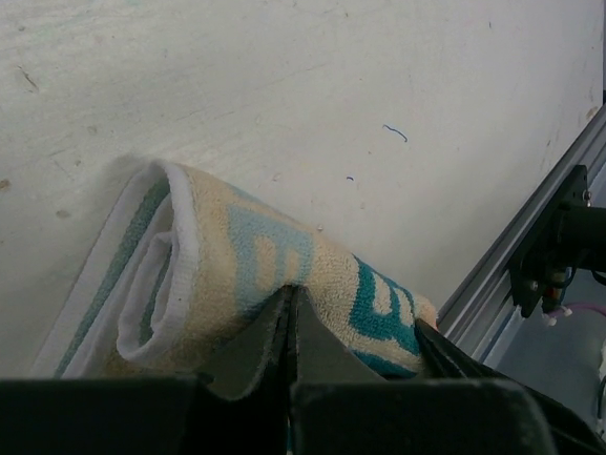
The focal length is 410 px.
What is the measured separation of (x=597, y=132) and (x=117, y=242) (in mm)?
580

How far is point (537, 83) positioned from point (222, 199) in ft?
1.142

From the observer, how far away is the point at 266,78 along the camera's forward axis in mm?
164

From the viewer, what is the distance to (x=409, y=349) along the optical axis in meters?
0.160

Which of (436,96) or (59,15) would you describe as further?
(436,96)

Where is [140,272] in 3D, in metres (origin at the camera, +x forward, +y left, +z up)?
(0.130, 0.051, -0.014)

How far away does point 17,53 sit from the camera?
0.111 metres

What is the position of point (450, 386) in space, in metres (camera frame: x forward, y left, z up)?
(0.033, -0.012, -0.013)

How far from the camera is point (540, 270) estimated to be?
38.0cm

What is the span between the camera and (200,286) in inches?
4.44

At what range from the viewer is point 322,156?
19.1cm

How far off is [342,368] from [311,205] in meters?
0.117

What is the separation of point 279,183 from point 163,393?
5.76 inches

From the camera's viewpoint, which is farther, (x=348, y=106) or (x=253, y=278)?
(x=348, y=106)

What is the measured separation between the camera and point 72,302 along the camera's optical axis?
0.418 ft

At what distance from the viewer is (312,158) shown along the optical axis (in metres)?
0.187

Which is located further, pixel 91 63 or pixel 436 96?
pixel 436 96
